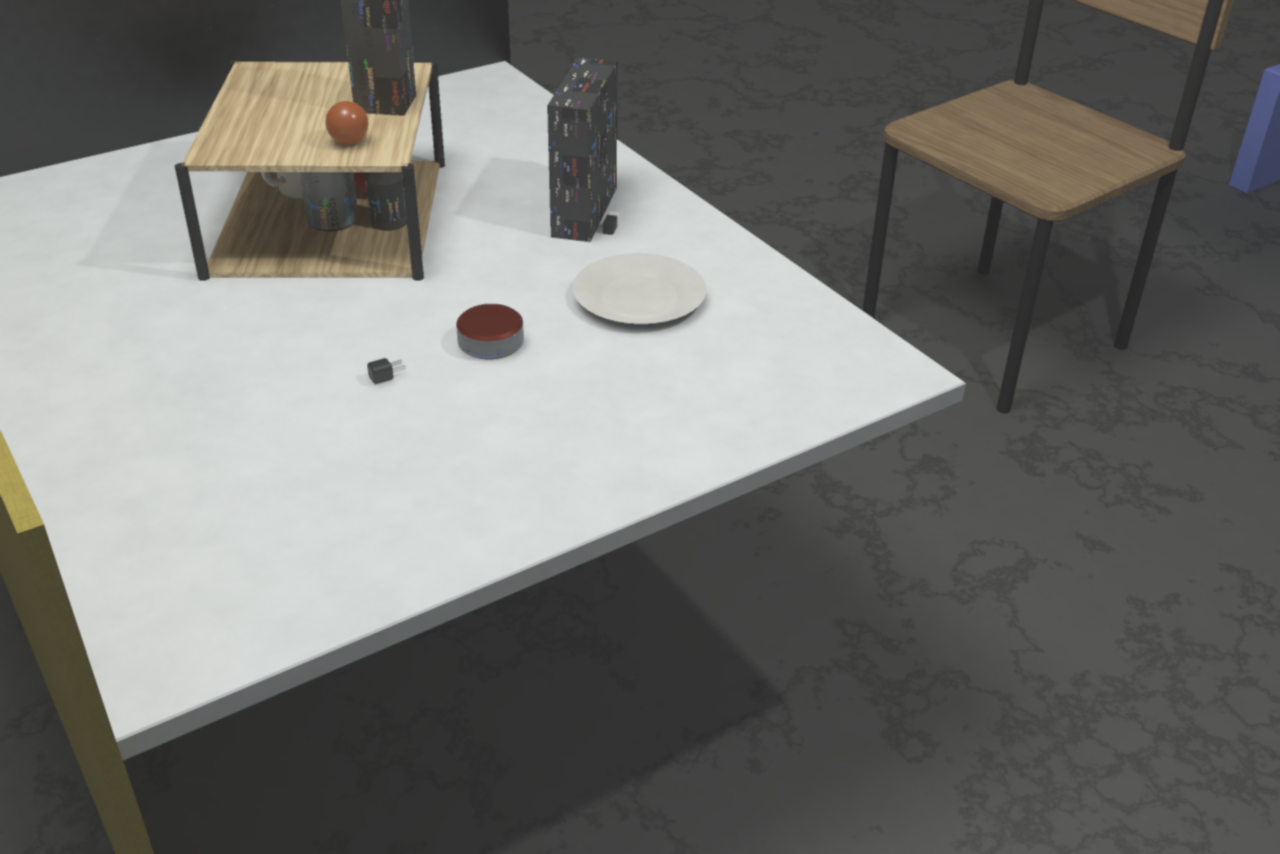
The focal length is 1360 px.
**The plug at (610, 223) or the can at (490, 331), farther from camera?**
plug

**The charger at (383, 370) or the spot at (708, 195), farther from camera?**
spot at (708, 195)

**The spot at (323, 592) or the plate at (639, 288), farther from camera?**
plate at (639, 288)

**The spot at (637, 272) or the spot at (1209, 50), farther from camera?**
spot at (1209, 50)

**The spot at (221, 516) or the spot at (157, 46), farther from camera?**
spot at (157, 46)

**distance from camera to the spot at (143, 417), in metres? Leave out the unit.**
1.61

